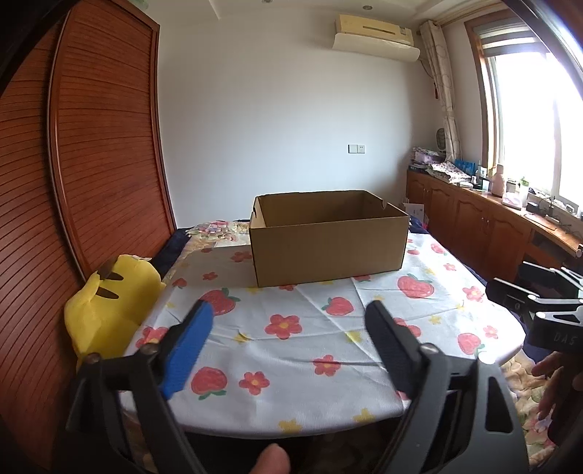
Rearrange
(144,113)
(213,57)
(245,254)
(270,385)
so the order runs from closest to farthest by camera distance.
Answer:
(270,385) → (245,254) → (144,113) → (213,57)

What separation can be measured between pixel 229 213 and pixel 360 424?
7.234 feet

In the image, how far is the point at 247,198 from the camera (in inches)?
84.86

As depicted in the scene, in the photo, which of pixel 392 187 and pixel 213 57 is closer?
pixel 213 57

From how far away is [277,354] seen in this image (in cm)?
27.7

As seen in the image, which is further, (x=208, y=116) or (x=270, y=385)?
(x=208, y=116)

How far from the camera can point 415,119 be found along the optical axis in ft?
5.991

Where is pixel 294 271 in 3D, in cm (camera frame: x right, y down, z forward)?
(0.9, 5.4, 41.2)

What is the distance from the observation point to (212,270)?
0.486m

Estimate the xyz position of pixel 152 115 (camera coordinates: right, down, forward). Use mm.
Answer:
(-725, -667, 882)

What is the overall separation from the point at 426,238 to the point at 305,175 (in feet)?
5.437

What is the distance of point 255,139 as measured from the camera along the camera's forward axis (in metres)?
1.905

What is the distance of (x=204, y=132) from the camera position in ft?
6.008

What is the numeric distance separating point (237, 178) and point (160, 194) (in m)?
1.083

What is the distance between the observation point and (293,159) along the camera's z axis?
6.601 ft

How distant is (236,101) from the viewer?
1.727 meters

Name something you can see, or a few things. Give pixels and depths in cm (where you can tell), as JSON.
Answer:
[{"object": "worktop", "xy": [309, 364], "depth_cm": 25.8}, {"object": "wooden door", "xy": [91, 164]}]

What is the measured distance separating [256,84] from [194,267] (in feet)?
6.226
